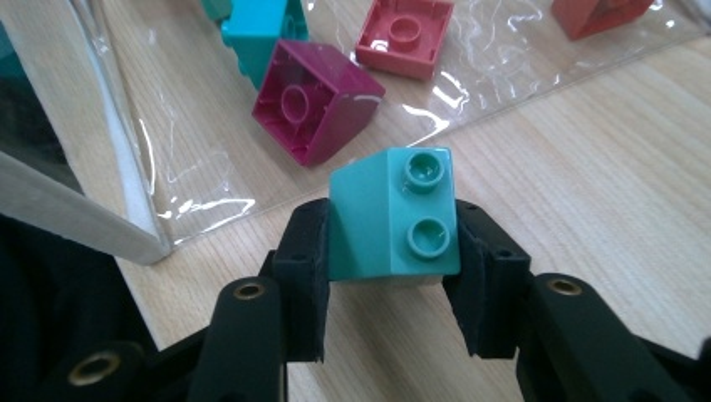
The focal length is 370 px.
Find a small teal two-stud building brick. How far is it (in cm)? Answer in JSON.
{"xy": [393, 213], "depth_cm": 8.0}
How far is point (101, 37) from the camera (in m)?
0.167
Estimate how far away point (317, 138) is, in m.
0.123
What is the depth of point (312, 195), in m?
0.136
